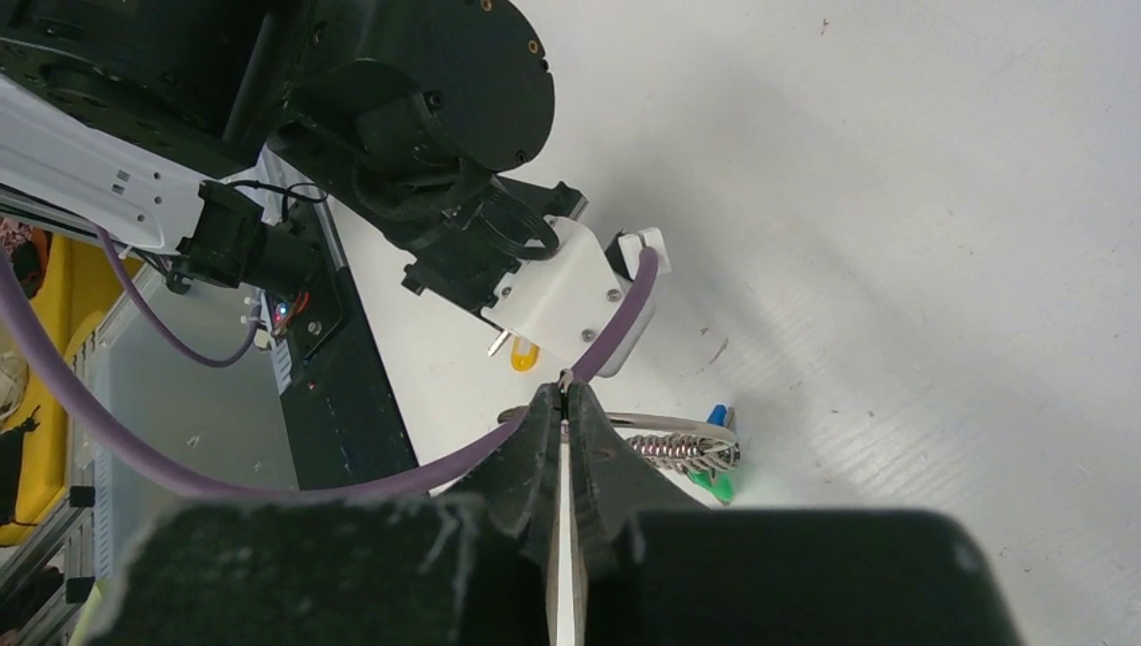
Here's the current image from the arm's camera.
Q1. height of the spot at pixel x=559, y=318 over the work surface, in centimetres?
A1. Relative to the work surface, the height of the spot at pixel x=559, y=318 is 13.8 centimeters.

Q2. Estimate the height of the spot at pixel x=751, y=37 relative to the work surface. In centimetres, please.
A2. The spot at pixel x=751, y=37 is 0.0 centimeters above the work surface.

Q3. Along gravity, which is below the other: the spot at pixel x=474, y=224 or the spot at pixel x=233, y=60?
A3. Of the spot at pixel x=474, y=224 and the spot at pixel x=233, y=60, the spot at pixel x=474, y=224 is lower.

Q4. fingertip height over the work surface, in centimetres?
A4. The tool tip's height over the work surface is 19.7 centimeters.

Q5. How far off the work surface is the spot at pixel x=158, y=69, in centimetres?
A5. Relative to the work surface, the height of the spot at pixel x=158, y=69 is 27.0 centimeters.

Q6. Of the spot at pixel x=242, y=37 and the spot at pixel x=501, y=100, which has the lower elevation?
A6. Of the spot at pixel x=242, y=37 and the spot at pixel x=501, y=100, the spot at pixel x=501, y=100 is lower.

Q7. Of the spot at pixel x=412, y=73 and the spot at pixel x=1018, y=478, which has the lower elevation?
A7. The one that's lower is the spot at pixel x=1018, y=478.

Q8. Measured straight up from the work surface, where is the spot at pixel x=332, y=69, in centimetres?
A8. Relative to the work surface, the height of the spot at pixel x=332, y=69 is 24.1 centimeters.

